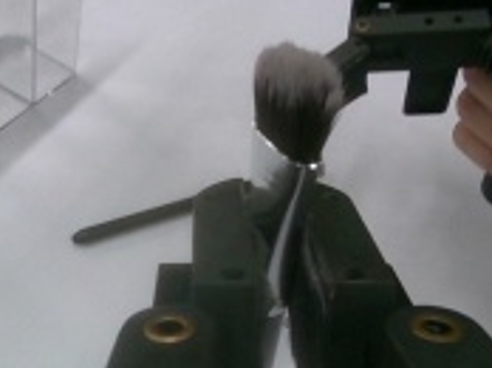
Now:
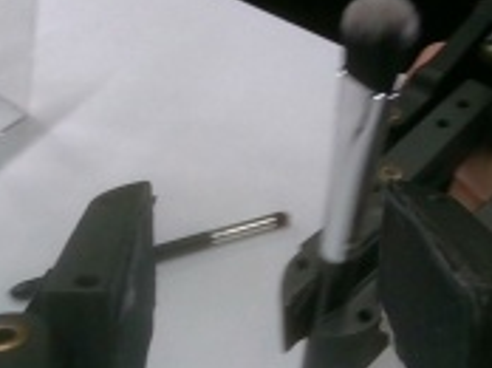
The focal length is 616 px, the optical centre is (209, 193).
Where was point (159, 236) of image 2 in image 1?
[203, 186]
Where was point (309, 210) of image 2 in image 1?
[342, 160]
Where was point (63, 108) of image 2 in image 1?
[107, 67]
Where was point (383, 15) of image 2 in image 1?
moved
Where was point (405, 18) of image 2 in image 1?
moved
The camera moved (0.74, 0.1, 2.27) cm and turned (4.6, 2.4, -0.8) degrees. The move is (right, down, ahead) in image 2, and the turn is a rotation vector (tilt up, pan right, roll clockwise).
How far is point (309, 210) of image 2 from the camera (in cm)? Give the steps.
In image 1: (342, 160)
Lens distortion: small
With the camera's turn undone = (342, 160) rotated by (-4.6, -2.4, 0.8) degrees = (315, 211)
Parallax in x = 315 - 309 = 6 px, too small to triangulate
Estimated depth: about 35.5 cm
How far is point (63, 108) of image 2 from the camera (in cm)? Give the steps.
In image 1: (107, 67)
Lens distortion: small
With the camera's turn undone = (107, 67) rotated by (-4.6, -2.4, 0.8) degrees = (83, 115)
Parallax in x = 83 - 63 = 20 px
Pixels from centre = 83 - 209 = -126 px
Depth = (focal length * move right - pixels from centre * move ahead) / parallax = (616 * 0.74 - (-126) * 2.27) / 20 = (455.84 - (-286.02)) / 20 = 741.86 / 20 = 37.1 cm
